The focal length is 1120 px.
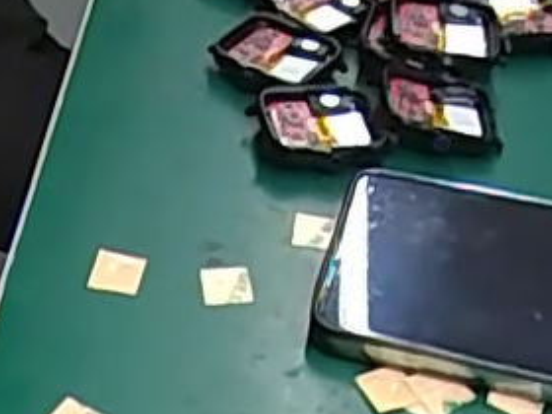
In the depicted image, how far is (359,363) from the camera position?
1.083 feet

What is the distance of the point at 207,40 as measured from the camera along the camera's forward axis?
448mm

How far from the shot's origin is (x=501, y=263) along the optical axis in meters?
0.348

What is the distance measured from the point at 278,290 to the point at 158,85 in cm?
11.5

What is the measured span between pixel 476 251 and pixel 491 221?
0.019 metres

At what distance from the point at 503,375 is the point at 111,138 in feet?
0.542

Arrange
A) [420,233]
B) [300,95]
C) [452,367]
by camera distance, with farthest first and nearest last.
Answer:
[300,95] → [420,233] → [452,367]

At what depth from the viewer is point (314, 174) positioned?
0.392 metres

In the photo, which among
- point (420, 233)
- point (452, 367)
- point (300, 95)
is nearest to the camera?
point (452, 367)

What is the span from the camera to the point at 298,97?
1.360ft

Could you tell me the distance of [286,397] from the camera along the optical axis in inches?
12.71

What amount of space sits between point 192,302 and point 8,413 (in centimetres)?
6.8

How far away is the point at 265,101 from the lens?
1.336 ft

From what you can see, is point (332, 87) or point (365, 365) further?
point (332, 87)

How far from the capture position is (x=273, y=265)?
36.1 centimetres

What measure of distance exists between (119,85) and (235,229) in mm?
89

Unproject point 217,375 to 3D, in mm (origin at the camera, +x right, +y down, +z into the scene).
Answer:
(-17, 50, 330)

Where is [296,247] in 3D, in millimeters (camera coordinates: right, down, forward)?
(7, 13, 367)

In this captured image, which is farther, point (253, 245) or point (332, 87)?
point (332, 87)

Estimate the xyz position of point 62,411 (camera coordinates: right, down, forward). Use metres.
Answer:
(-0.059, 0.057, 0.310)

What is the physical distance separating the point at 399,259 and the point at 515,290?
1.47 inches

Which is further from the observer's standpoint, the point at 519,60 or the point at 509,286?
the point at 519,60

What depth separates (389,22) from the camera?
1.443ft
